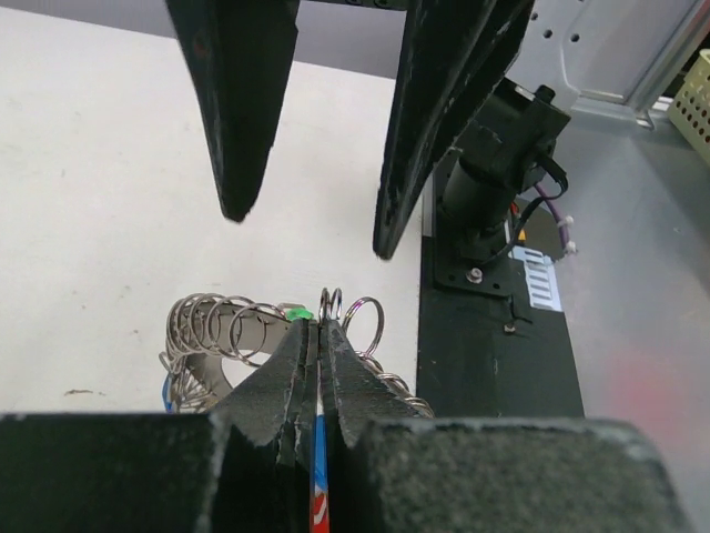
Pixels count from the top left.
Measured from the camera, point 340,408 is 8 cm away.
Along the camera's viewing axis, point 336,331 is 13 cm out.
For point 141,46 versus point 426,154, the deeper object is point 141,46.
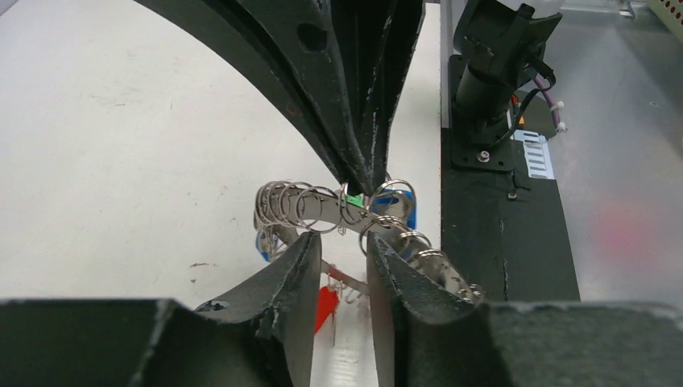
Measured from the camera, point 338,32 is 12 cm away.
Along the camera's viewing axis, point 370,78 is 13 cm out.
For point 151,65 versus point 244,170, the deeper object is point 151,65.
